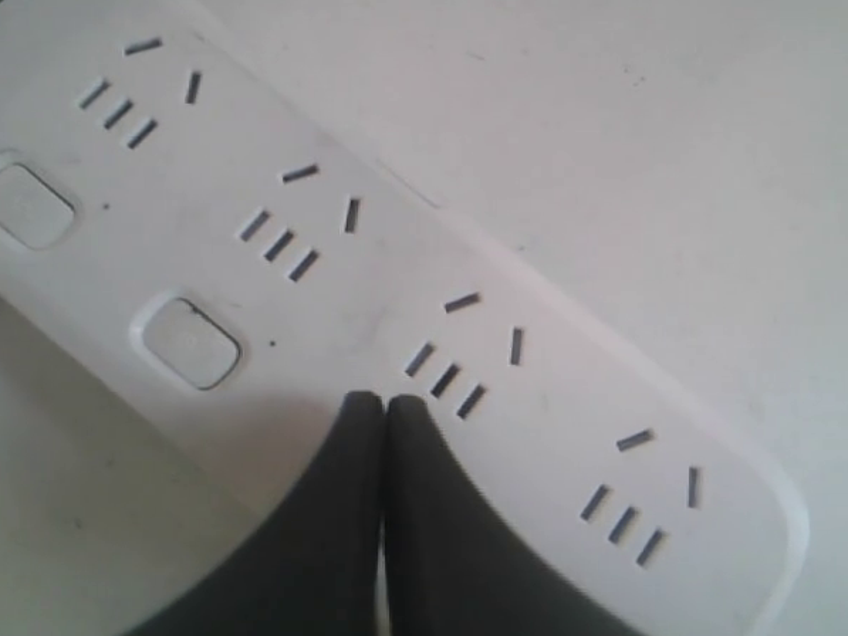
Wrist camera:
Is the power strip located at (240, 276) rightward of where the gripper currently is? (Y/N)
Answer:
N.
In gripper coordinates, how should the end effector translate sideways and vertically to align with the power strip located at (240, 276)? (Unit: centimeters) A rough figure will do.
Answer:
Go 3 centimeters left and 3 centimeters up.
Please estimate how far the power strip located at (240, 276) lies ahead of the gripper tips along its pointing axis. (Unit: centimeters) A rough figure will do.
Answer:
That'd be 2 centimeters.
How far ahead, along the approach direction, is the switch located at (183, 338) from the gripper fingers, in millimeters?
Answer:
Something like 13 millimeters.
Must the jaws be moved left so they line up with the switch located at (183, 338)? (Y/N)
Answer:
Y.
